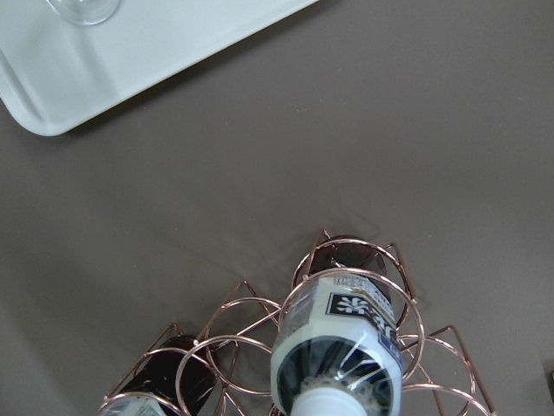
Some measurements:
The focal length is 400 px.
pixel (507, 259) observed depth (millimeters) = 349
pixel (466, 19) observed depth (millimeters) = 298
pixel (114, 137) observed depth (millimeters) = 345
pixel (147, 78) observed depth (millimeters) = 326
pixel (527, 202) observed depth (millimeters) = 333
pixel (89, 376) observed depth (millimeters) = 420
